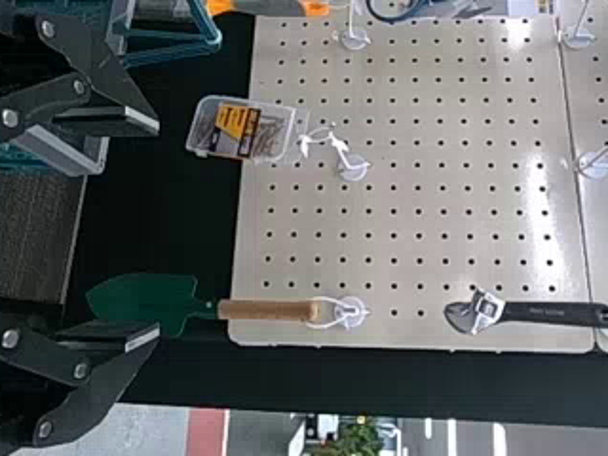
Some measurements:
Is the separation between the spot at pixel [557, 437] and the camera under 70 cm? No
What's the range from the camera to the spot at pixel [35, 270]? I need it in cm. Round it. That's 52 cm.
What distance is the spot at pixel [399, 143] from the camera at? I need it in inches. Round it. 20 in.
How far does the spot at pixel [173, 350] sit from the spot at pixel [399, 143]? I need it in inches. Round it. Close to 14 in.
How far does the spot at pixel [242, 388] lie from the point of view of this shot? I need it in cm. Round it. Approximately 48 cm.
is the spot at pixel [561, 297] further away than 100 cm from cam No
